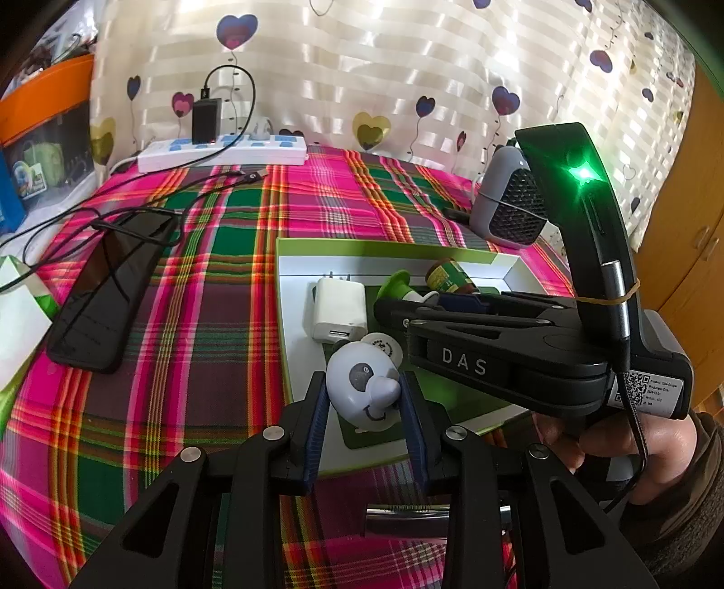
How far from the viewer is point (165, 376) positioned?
0.424ft

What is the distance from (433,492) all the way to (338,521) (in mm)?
74

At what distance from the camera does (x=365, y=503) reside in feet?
0.382

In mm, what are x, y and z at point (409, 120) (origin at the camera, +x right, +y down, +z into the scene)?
(88, -339, 418)

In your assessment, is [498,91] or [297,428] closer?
[297,428]

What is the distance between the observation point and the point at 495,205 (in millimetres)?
289

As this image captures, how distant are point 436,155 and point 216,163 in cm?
40.6

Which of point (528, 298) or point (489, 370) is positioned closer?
point (489, 370)

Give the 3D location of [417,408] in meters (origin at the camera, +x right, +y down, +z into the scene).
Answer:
(0.019, 0.035, 0.090)

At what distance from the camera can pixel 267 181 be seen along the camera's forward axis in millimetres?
295

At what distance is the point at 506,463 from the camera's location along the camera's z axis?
0.064m

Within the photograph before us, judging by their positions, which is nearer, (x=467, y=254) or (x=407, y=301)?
(x=407, y=301)

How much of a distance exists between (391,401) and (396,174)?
407mm

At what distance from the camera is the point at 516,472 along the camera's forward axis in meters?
0.060

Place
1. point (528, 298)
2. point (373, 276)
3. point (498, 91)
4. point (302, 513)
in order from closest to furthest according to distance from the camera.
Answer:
1. point (302, 513)
2. point (528, 298)
3. point (373, 276)
4. point (498, 91)

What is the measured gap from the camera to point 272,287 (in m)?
0.192

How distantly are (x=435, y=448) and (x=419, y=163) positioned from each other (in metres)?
0.547

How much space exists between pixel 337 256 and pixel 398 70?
1.274ft

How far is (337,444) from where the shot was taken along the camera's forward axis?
0.133 meters

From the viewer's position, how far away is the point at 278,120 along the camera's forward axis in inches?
14.72

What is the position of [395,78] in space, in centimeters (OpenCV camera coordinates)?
(5.7, -38.3, 34.7)

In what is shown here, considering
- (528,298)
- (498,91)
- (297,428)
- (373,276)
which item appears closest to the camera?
(297,428)

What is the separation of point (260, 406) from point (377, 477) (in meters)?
0.072
